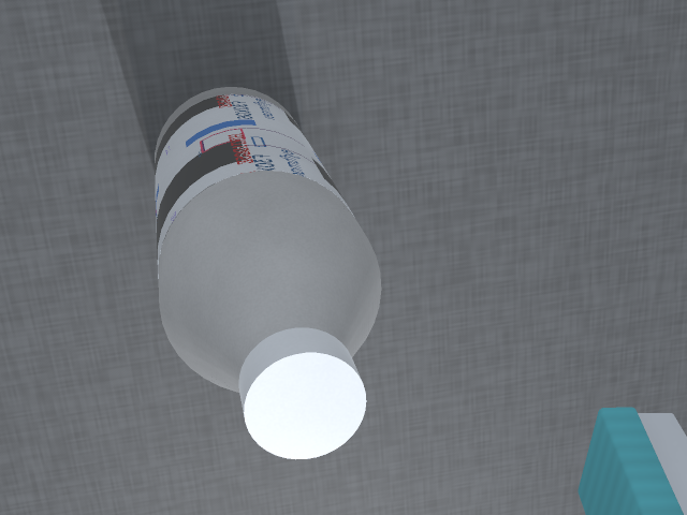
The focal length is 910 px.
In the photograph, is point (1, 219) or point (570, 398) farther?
point (570, 398)

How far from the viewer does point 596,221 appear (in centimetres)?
45.4

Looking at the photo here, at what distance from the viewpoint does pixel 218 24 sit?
0.38 metres

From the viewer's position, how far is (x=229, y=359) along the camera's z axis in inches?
9.49

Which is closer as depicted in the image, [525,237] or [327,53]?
[327,53]

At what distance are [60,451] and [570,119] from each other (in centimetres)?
29.5

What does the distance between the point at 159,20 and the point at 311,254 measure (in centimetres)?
17.3

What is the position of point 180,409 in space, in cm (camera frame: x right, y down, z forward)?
(-8.1, 7.6, 44.8)

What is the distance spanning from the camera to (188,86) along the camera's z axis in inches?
15.28

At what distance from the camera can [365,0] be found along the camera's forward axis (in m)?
0.39

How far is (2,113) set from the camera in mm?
377

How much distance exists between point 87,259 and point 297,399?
221 mm

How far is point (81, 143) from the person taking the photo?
0.39 metres

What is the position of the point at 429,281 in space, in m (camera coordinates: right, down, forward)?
(0.043, 0.012, 0.449)

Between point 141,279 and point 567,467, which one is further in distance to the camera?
point 567,467

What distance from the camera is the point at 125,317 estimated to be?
42.3cm

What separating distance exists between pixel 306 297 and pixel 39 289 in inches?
8.44
